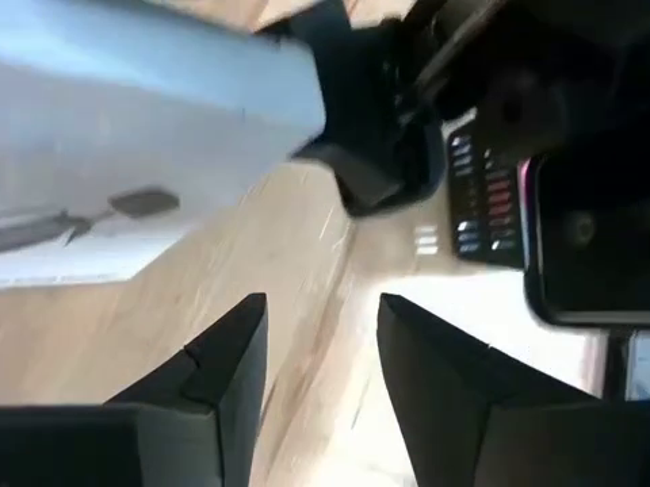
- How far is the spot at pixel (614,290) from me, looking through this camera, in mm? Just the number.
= 102
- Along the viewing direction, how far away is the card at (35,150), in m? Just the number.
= 0.055
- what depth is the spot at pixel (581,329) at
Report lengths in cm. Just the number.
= 11.0
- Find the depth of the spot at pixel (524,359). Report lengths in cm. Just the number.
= 34.9
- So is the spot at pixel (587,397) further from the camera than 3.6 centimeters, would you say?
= Yes.
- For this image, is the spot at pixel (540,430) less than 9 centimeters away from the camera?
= Yes.
